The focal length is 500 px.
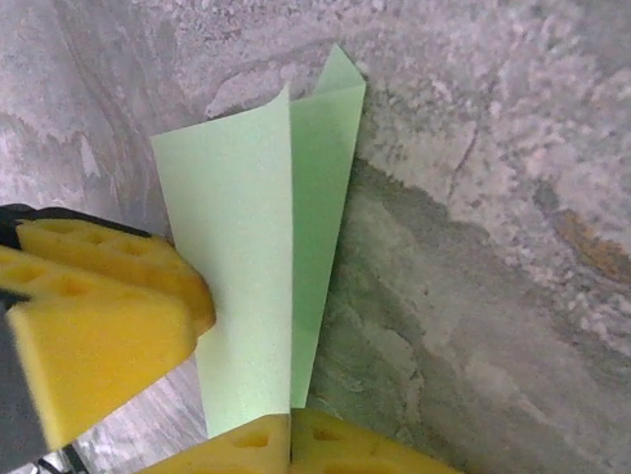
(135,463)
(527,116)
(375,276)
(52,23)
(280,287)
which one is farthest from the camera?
(135,463)

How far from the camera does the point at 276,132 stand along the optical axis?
9.9 centimetres

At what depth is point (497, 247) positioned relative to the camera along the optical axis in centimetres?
6.8

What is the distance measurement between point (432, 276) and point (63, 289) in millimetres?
85

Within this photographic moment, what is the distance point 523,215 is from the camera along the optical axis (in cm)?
6.4

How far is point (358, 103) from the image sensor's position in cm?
8.0

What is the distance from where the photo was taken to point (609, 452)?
0.063m

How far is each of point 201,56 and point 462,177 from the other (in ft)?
0.237

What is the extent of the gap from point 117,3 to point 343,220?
10.3cm

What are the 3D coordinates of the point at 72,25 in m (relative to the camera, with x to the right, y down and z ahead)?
(-0.088, -0.077, 0.178)

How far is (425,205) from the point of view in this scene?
0.075m

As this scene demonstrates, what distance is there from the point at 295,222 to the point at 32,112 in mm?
232

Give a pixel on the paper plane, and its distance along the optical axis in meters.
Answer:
(259,260), 0.115 meters

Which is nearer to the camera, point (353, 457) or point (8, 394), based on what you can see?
point (353, 457)

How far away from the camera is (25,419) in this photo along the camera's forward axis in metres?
0.102

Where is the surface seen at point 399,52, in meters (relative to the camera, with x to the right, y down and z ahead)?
(0.012, -0.026, 0.072)

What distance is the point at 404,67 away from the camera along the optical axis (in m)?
0.072

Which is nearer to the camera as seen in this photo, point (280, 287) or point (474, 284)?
point (474, 284)
